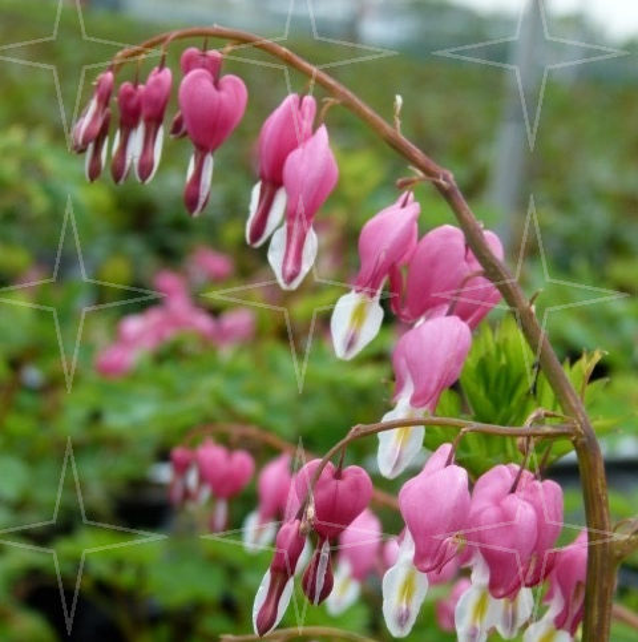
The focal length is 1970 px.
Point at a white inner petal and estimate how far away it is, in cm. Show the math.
Position in the image: (399, 440)
Edge pixels: (390, 477), (410, 392)
Span in the image = √((410 − 390)² + (477 − 392)²) = 87 px
True span ≈ 1.6 cm
Depth = focal length × true span / span in the image = 1970 × 1.6 / 87 = 36.2 cm
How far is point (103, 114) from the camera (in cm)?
38.6
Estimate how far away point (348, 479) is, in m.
0.360
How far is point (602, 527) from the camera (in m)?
0.363
